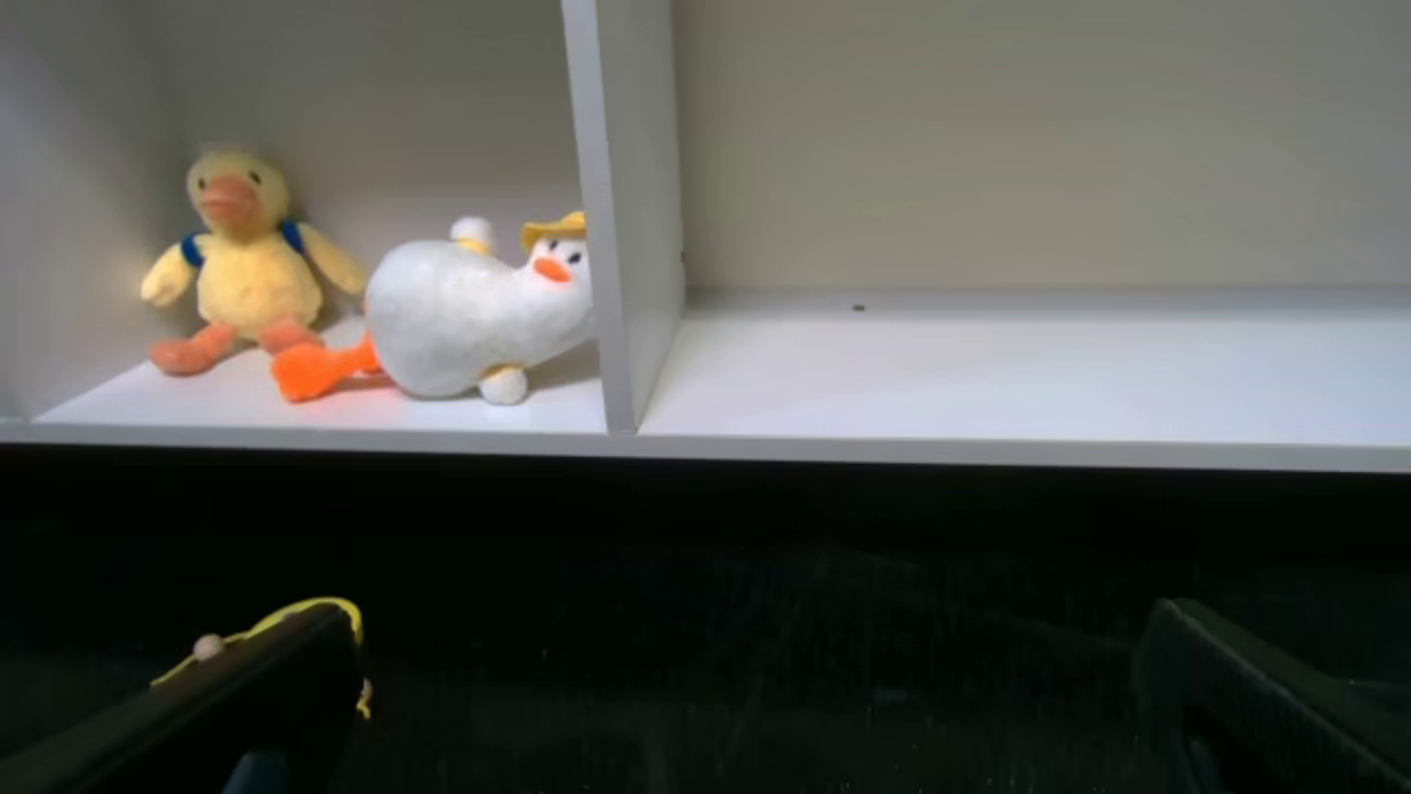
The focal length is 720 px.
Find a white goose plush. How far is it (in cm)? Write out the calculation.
Location: (453, 314)
Edge pixels: (426, 242), (436, 396)
Size in the image = √((436 − 426)² + (396 − 242)²) = 154 px
Physical size ≈ 7.4 cm
Depth = focal length × physical size / size in the image = 720 × 7.4 / 154 = 34.6 cm
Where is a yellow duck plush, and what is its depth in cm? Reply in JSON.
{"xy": [228, 252], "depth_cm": 41.2}
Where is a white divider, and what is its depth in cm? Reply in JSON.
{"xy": [622, 210], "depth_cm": 29.4}
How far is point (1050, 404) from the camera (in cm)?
33.3
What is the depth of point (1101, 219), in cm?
45.7
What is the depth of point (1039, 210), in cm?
45.7
